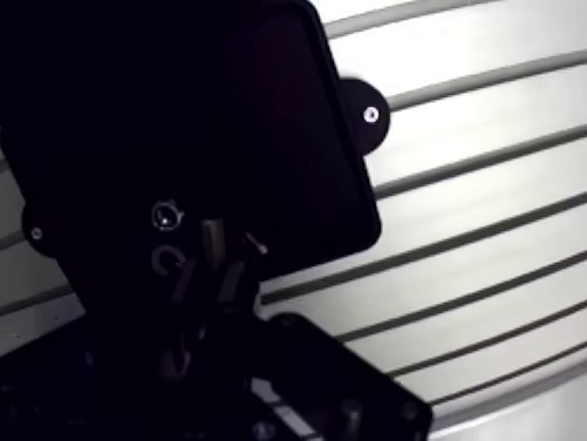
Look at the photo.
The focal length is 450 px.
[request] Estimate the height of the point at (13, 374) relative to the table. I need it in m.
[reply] 0.168 m
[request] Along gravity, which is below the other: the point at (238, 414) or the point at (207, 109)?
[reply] The point at (207, 109)
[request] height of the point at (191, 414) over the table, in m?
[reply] 0.181 m
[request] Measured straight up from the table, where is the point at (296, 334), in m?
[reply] 0.147 m
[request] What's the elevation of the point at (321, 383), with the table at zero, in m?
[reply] 0.167 m
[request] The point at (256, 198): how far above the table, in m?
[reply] 0.000 m
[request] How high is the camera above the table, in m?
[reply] 0.245 m
